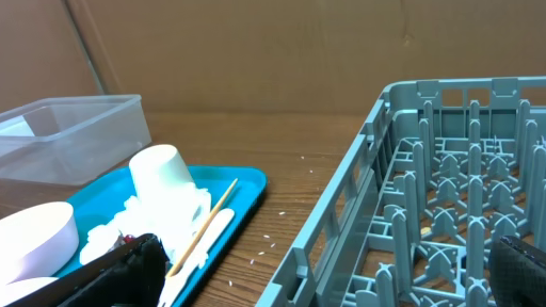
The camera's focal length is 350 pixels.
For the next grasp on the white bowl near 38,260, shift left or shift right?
left
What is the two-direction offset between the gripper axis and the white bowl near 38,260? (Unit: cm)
The gripper should go 30.0 centimeters to the left and 20.4 centimeters down.
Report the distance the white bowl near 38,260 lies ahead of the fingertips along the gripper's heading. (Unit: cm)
That'd be 19.2 centimeters.
